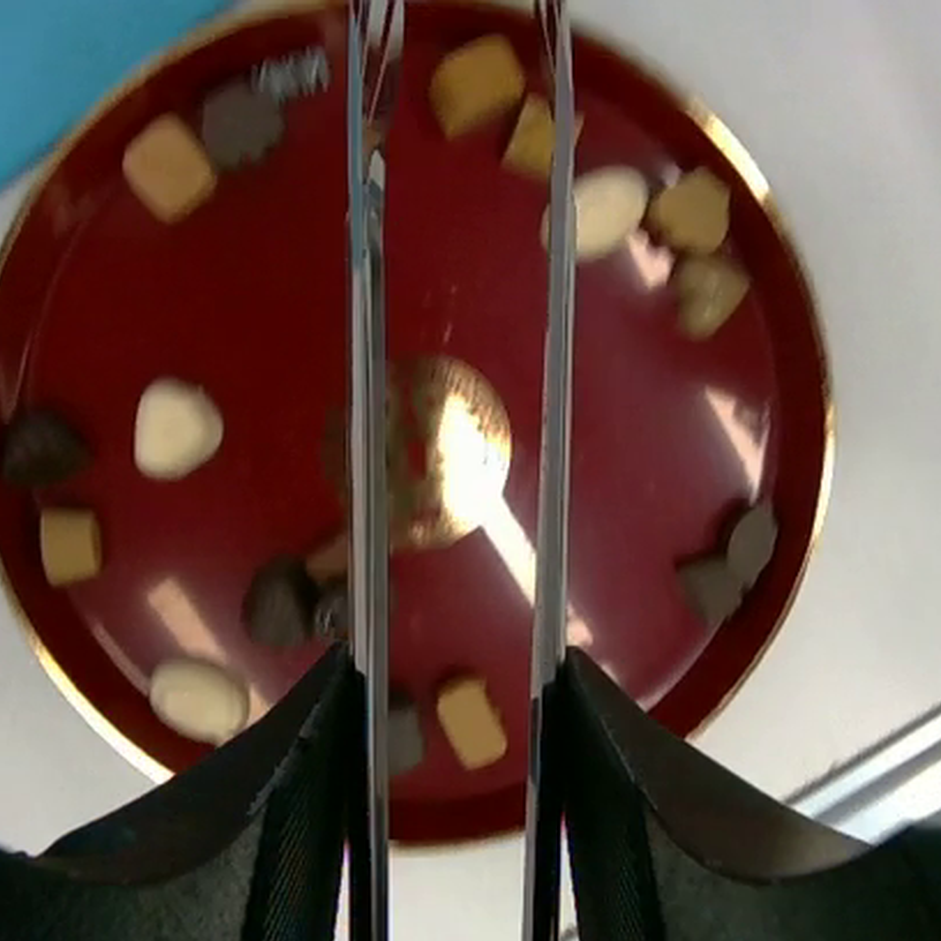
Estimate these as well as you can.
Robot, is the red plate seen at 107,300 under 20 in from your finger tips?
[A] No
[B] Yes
B
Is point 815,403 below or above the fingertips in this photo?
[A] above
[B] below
A
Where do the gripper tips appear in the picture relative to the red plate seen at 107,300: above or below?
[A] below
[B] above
A
